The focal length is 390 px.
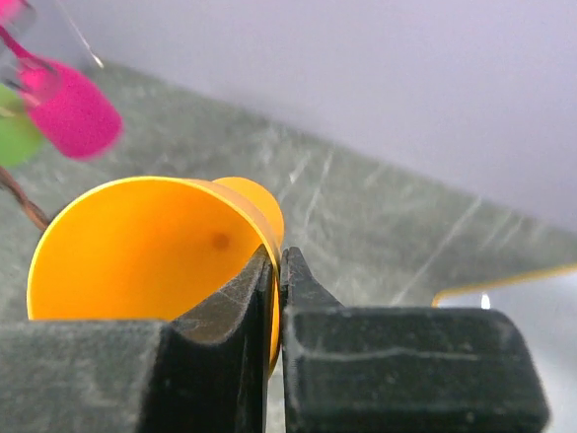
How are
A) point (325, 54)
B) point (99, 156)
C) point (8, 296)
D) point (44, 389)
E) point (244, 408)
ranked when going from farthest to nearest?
point (99, 156), point (8, 296), point (325, 54), point (244, 408), point (44, 389)

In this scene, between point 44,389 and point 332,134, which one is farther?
point 332,134

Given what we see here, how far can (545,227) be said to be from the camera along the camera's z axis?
0.544 metres

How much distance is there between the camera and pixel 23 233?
616 millimetres

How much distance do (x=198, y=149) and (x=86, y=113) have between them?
25.6cm

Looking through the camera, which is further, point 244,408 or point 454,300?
point 454,300

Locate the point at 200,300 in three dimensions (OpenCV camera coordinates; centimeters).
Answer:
(-4.3, 4.1, 19.1)

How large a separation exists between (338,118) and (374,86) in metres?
0.100

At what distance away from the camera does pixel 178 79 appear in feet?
2.416

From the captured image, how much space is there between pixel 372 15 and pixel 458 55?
0.104 m

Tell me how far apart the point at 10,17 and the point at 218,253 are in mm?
296

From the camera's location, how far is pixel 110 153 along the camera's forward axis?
0.680m

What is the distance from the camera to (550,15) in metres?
0.329

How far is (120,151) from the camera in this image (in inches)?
26.80

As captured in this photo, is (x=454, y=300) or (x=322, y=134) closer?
(x=454, y=300)

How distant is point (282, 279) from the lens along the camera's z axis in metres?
0.108

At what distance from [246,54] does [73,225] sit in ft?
1.687

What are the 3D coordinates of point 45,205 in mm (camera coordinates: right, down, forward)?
(-398, -18, 638)

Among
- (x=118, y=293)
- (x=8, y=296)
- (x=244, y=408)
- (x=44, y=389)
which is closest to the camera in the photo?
(x=44, y=389)

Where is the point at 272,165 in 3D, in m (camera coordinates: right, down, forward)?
(-0.026, -0.085, 0.638)

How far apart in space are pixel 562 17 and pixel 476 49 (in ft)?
0.257

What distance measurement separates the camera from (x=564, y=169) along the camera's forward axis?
454 mm

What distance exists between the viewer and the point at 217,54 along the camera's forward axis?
0.619 m
